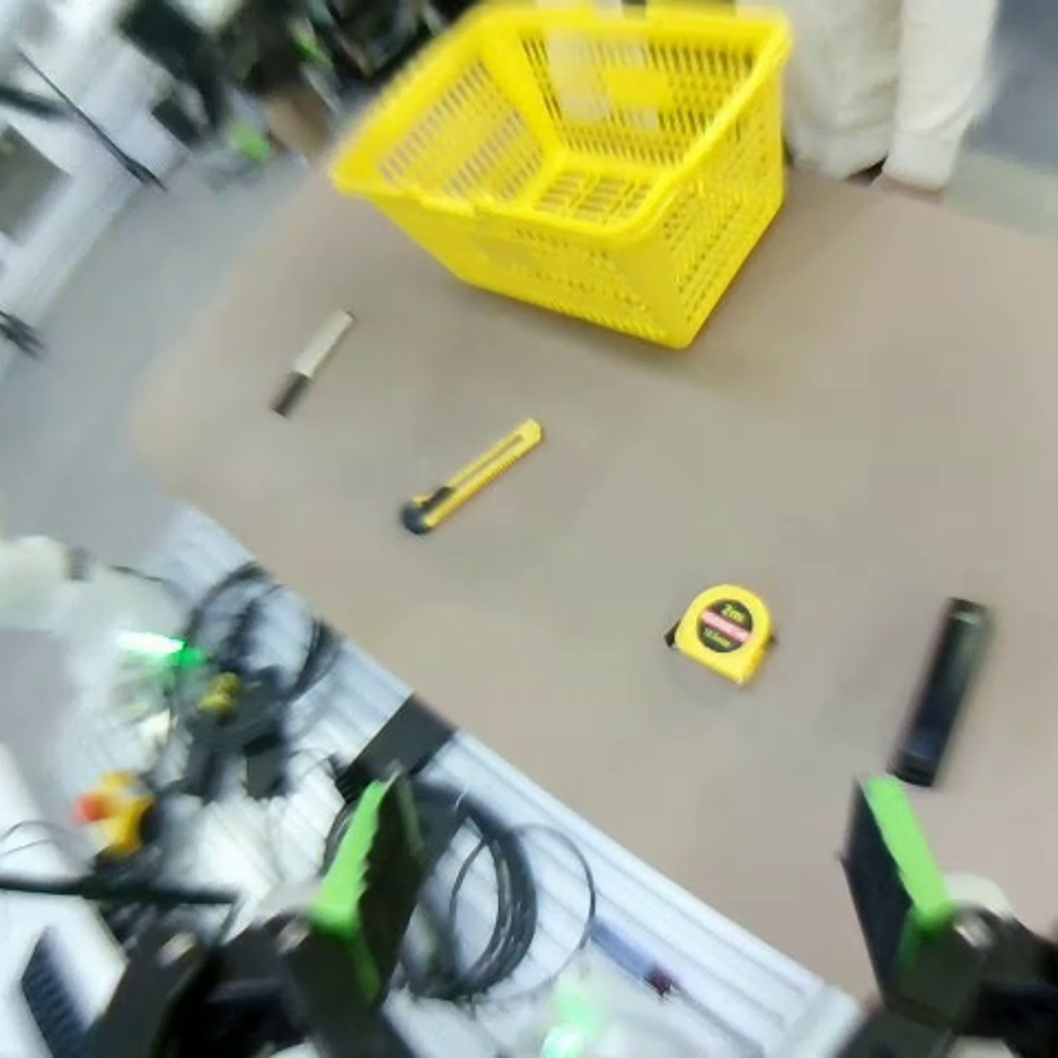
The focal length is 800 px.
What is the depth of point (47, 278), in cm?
314.5
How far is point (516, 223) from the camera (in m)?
0.531
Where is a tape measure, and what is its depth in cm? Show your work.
Position in the image: (726, 627)
Endpoints: (689, 608), (765, 648)
Span in the image = sqrt((765 - 689)**2 + (648 - 608)**2) = 86 px
Real span ~ 6.0 cm
Depth = focal length * real span / span in the image = 800 * 6.0 / 86 = 55.8 cm
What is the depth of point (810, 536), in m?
0.566
